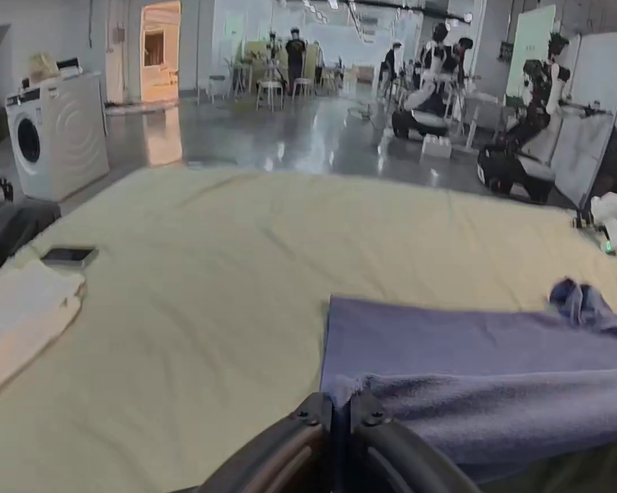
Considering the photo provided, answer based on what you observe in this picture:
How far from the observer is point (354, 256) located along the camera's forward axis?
62.6 cm

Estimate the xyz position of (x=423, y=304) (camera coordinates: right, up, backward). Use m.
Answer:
(0.192, -0.097, -0.509)

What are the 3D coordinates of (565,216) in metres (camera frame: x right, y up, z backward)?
(0.933, 0.121, -0.929)

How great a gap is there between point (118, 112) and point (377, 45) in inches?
209.85

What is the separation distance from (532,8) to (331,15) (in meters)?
3.991

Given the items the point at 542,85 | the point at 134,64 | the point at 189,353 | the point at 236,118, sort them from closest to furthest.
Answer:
1. the point at 189,353
2. the point at 542,85
3. the point at 236,118
4. the point at 134,64

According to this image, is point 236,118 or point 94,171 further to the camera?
point 236,118

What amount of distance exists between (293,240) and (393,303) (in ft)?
0.830

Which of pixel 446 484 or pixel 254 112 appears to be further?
pixel 254 112

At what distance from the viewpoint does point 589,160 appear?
208.7 centimetres

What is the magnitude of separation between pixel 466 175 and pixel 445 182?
1.400 ft

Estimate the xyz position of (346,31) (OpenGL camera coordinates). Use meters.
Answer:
(0.688, 4.545, -5.836)

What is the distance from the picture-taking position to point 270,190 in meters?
0.896

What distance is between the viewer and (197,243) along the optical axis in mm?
641

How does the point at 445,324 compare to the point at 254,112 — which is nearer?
the point at 445,324

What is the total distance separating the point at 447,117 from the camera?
3.862 meters

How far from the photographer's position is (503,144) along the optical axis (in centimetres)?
235.9

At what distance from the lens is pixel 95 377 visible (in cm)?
35.3

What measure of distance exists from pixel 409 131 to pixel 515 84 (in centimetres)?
163.3

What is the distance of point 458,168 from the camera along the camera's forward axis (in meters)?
2.973

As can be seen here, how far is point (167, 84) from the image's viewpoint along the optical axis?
6218 mm

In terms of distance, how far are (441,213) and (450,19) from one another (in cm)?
686.4

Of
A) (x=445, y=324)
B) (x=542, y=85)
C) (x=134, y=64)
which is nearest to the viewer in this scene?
(x=445, y=324)
